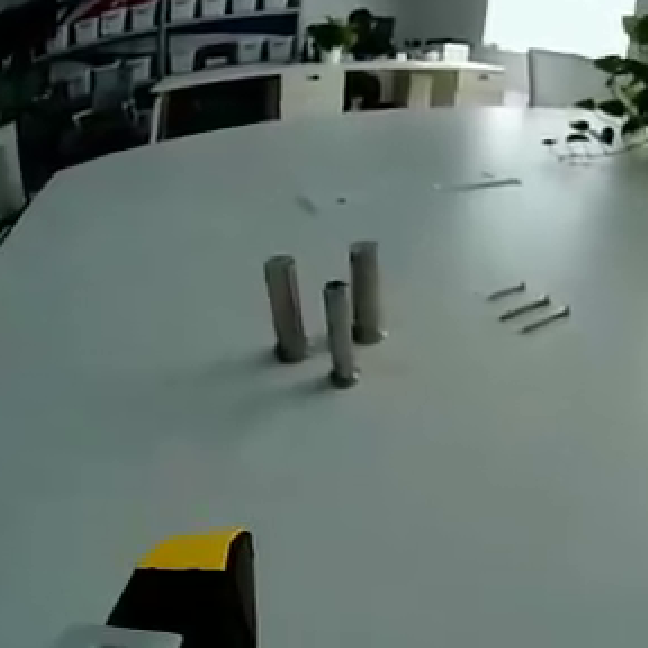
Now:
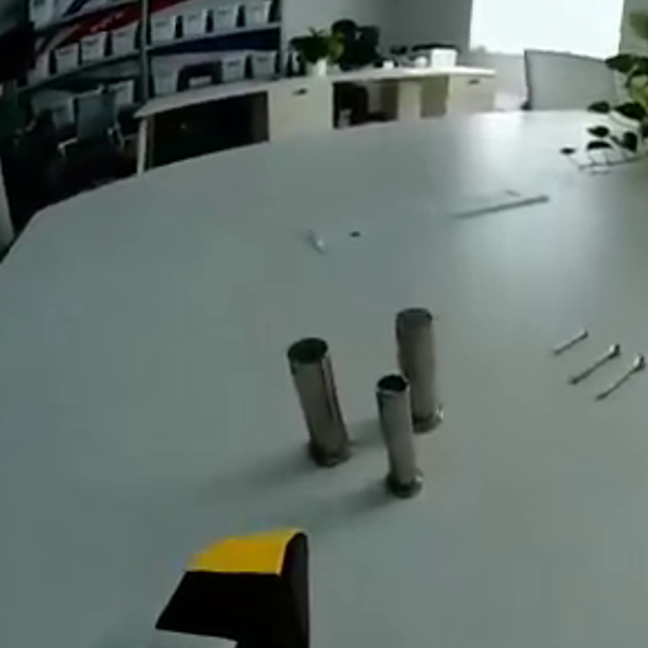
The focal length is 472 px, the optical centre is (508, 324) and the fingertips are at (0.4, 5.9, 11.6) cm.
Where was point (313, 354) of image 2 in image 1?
[283, 268]
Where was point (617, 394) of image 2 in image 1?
[539, 333]
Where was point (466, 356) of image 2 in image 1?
[417, 295]
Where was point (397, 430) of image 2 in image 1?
[339, 330]
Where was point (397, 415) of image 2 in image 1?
[338, 316]
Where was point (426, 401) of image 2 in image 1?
[370, 318]
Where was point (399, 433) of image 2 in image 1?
[340, 332]
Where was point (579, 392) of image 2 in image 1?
[506, 329]
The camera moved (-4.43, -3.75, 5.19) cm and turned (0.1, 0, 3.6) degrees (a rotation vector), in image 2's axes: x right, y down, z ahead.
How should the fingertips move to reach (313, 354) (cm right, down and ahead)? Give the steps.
Same point in image 1: (283, 268)
Lens distortion: too large to triangulate
Estimated depth ~ 19.6 cm
Right of the camera ~ -8.6 cm
Down from the camera ~ 1.3 cm
From the fingertips = (right, down, depth) - fingertips = (-8.6, 1.3, 19.6) - (0.4, 5.9, 11.6) = (-9.0, -4.6, 8.0) cm
Would closing now pinch that exact spot? no
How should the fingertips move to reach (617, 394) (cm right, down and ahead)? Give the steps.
Same point in image 1: (539, 333)
Lens distortion: small
Without the rotation = (539, 333) rotated by (-0.1, 0, -3.6) degrees = (540, 332)
Parallax in x = 540 - 617 = -77 px
Pixels from centre = 540 - 508 = 32 px
Depth = (focal length * move right - pixels from centre * move ahead) / parallax = (472 * (-4.43) - 32 * 5.19) / (-77) = (-2090.96 - 166.08) / (-77) = -2257.04 / (-77) = 29.3 cm
Right of the camera ~ 7.0 cm
Down from the camera ~ 4.5 cm
From the fingertips = (right, down, depth) - fingertips = (7.0, 4.5, 29.3) - (0.4, 5.9, 11.6) = (6.6, -1.4, 17.7) cm
Would closing now pinch that exact spot? no
